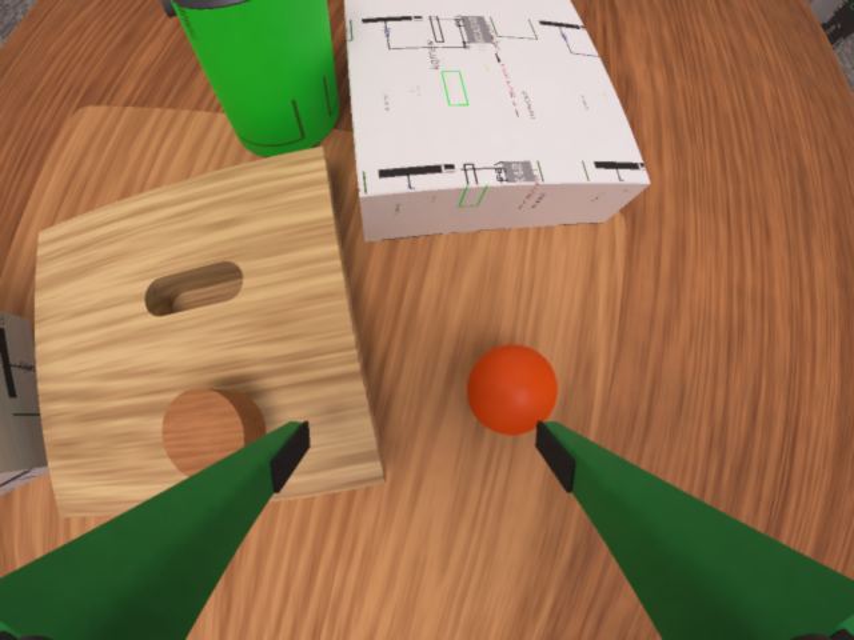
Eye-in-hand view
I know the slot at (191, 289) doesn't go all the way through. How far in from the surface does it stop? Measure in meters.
Approx. 0.030m
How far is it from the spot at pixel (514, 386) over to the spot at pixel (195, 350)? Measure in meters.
Approx. 0.141m
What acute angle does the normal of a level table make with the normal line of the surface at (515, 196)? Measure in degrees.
Approx. 90 degrees
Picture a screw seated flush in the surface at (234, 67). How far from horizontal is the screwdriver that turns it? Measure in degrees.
Approx. 0 degrees
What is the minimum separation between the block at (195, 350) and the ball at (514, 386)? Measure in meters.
Approx. 0.045m
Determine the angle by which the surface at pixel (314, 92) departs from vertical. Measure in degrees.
Approx. 0 degrees
